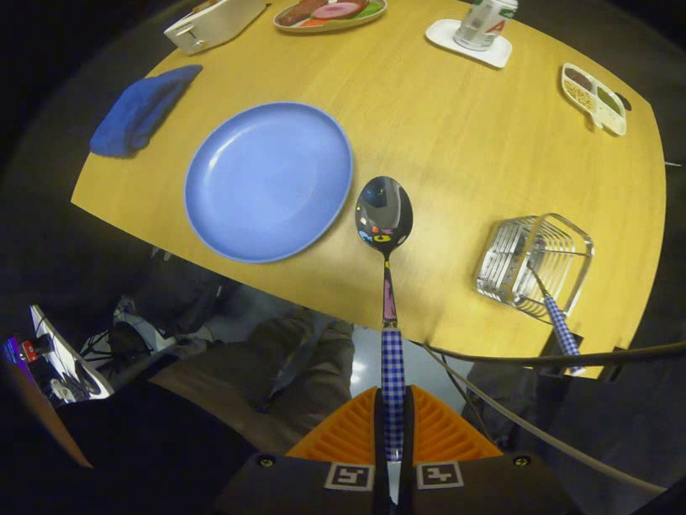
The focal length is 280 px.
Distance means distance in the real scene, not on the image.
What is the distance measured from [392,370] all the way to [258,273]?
22.7 centimetres

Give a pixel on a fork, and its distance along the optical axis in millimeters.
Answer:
(559, 322), 178 millimeters

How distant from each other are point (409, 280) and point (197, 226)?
258 millimetres

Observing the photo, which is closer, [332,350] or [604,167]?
[604,167]

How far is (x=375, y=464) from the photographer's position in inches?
2.54

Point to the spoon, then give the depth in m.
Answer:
[384,215], 0.193 m

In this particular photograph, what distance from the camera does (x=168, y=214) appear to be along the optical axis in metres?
0.323

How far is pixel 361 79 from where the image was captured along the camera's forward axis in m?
0.294

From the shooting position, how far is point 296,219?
300mm

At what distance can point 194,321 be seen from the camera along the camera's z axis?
0.674 m

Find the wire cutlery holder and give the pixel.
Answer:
(535, 262)

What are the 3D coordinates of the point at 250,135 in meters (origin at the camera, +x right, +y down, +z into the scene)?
(-0.120, -0.171, 0.297)

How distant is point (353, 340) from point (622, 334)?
0.938 m

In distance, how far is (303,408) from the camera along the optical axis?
42.7cm

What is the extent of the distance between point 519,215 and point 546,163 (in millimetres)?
102

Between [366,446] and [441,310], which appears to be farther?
[441,310]

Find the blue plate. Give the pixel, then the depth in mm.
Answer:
[267, 181], 302 mm

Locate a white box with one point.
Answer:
[215, 18]

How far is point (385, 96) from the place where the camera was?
29.2 cm

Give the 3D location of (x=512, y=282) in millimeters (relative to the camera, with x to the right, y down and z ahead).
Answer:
(144, 22, 203)

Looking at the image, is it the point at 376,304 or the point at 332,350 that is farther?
the point at 332,350

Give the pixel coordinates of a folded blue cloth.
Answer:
(142,111)

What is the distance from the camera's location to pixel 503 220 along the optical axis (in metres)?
0.283
